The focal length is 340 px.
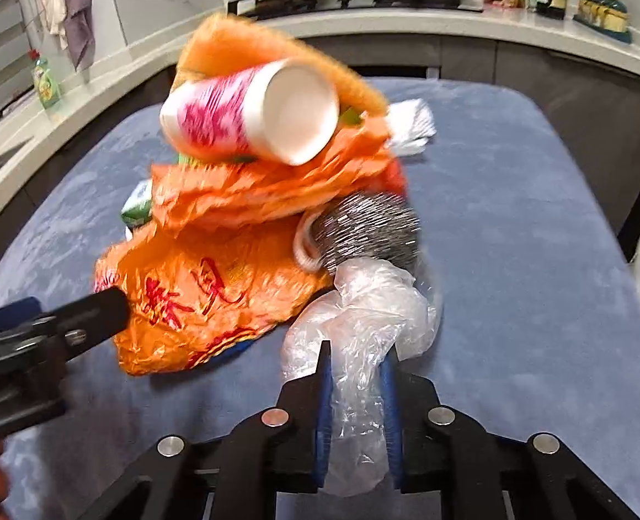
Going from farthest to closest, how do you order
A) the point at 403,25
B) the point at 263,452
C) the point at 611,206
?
the point at 611,206
the point at 403,25
the point at 263,452

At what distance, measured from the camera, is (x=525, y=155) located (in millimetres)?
277

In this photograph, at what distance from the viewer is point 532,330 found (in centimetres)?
16.6

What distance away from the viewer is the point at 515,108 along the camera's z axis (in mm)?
347

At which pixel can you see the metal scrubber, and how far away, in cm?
(368, 227), 16.9 cm

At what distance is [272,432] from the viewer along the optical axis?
7.2 centimetres

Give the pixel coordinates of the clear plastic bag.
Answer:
[356, 315]

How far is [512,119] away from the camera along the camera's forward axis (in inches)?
12.87

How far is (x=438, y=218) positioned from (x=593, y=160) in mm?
755

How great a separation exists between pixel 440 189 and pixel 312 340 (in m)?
0.18

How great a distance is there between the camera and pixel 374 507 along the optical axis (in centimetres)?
12.3

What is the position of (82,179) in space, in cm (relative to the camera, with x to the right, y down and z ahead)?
(-34.5, -11.5, 39.6)

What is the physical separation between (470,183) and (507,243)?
7.0 centimetres

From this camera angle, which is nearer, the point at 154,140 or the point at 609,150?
the point at 154,140

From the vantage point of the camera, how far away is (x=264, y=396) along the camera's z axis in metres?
0.17

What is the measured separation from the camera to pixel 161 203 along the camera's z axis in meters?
0.15

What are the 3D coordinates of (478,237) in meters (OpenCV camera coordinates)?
(0.108, -0.016, 0.218)

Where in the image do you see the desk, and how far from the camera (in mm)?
(522, 239), 210 mm

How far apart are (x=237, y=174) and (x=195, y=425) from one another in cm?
13.3

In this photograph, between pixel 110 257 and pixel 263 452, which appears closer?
pixel 263 452
